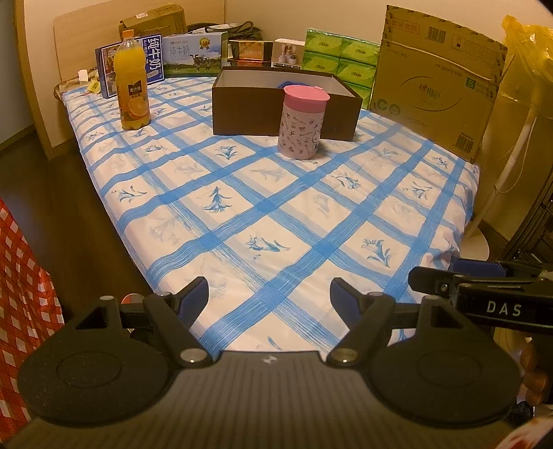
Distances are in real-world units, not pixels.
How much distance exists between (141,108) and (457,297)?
720mm

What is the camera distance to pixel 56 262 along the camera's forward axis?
85.9 centimetres

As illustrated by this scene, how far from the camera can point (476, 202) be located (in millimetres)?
940

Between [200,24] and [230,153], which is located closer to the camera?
[230,153]

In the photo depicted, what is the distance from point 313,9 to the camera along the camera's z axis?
3.778 feet

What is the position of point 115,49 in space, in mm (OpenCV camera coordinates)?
(-592, -650, 696)

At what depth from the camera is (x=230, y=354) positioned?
6.0cm

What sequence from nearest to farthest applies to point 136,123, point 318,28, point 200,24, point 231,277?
1. point 231,277
2. point 136,123
3. point 318,28
4. point 200,24

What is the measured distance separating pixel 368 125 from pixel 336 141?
0.189m

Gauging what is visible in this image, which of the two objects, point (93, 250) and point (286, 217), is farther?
point (93, 250)

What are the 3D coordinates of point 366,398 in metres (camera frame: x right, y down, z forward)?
(0.021, 0.039, 0.043)

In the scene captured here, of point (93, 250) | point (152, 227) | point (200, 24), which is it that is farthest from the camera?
point (200, 24)

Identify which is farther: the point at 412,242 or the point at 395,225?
the point at 395,225

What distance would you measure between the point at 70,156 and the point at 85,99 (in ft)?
2.934

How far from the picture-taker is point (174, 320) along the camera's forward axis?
0.077 metres

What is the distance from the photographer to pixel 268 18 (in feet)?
4.552

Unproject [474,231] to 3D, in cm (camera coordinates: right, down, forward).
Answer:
(104.7, 7.0, 100.3)

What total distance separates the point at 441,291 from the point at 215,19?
2.246m

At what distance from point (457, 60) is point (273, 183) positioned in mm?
646

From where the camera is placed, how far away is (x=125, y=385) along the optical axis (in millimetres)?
43

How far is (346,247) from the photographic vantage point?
35.6cm

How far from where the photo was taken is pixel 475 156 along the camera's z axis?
0.581 m

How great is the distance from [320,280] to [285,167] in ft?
0.817
